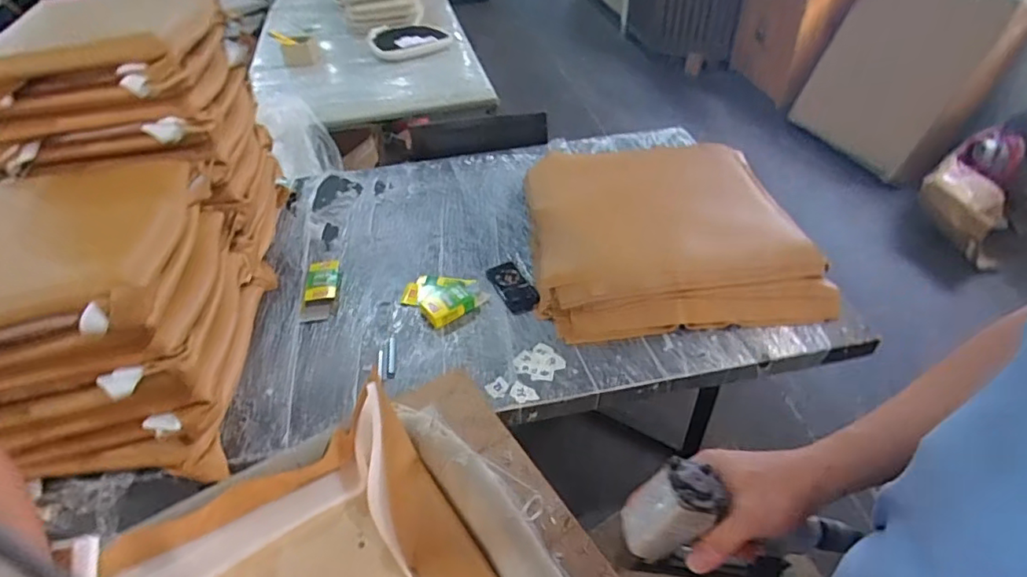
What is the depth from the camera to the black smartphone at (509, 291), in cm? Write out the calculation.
Edges: (498, 264), (530, 311)
Actual size parallel to the image plane ≈ 14.2 cm
Size in pixels = √((530 − 498)² + (311 − 264)²) = 57 px
Focal length ≈ 560 px
Distance = focal length × actual size / size in pixels = 560 × 14.2 / 57 = 139.5 cm
